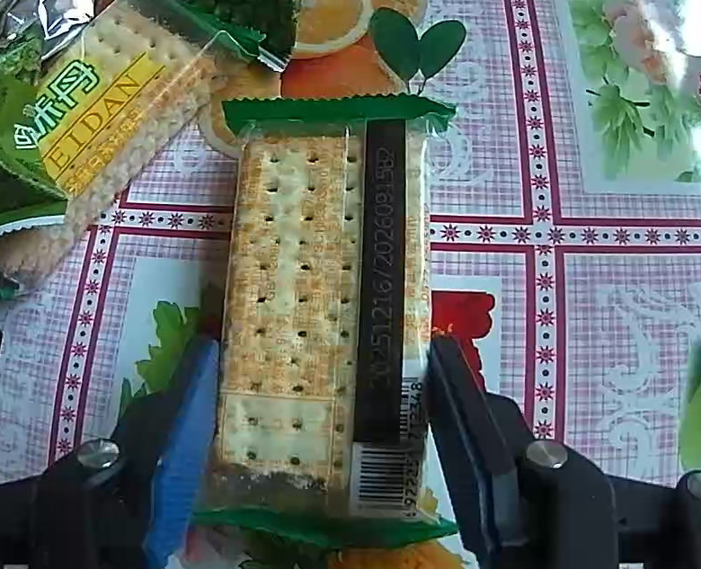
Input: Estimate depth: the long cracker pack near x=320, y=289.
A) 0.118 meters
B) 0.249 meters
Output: A) 0.118 meters
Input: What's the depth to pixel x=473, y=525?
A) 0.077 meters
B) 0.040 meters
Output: A) 0.077 meters
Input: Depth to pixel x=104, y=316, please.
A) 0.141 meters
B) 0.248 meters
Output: A) 0.141 meters
